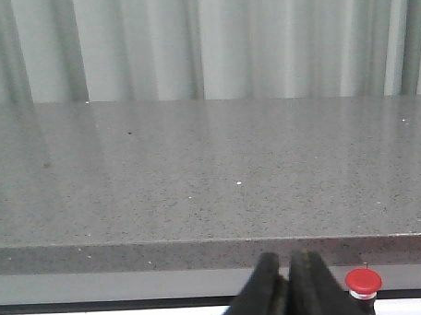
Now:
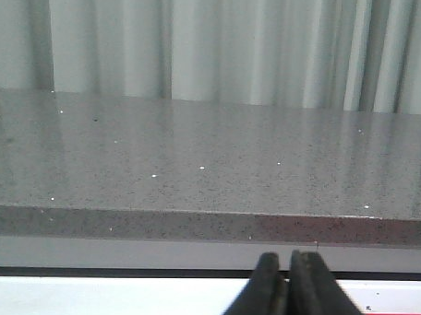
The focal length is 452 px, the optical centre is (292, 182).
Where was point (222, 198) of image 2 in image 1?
[261, 220]
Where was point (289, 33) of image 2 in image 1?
[321, 19]
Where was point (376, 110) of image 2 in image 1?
[420, 91]
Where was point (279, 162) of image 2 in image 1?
[319, 169]
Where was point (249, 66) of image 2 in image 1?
[281, 58]
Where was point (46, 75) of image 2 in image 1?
[80, 86]
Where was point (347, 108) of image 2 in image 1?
[388, 92]
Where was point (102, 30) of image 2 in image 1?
[130, 35]
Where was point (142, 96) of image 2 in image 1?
[175, 99]
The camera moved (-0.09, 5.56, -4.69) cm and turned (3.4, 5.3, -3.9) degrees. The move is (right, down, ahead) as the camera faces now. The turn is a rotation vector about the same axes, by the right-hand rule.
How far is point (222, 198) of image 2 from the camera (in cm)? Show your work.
Same point in image 1: (261, 220)
Lens distortion: small
Corrected for the turn = (261, 220) rotated by (-3.4, -5.3, 3.9) degrees = (215, 244)
Disparity in y = 244 - 198 = 46 px
Pixels from centre = 244 - 182 = 62 px
Depth = (focal length * move down - pixels from centre * move ahead) / disparity = (452 * 5.56 - 62 * (-4.69)) / 46 = (2513.12 - (-290.78)) / 46 = 2803.9 / 46 = 61.0 cm
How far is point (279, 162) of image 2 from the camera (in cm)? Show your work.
Same point in image 1: (319, 169)
Lens distortion: small
Corrected for the turn = (319, 169) rotated by (-3.4, -5.3, 3.9) degrees = (277, 196)
Disparity in y = 196 - 162 = 34 px
Pixels from centre = 196 - 182 = 14 px
Depth = (focal length * move down - pixels from centre * move ahead) / disparity = (452 * 5.56 - 14 * (-4.69)) / 34 = (2513.12 - (-65.66)) / 34 = 2578.78 / 34 = 75.8 cm
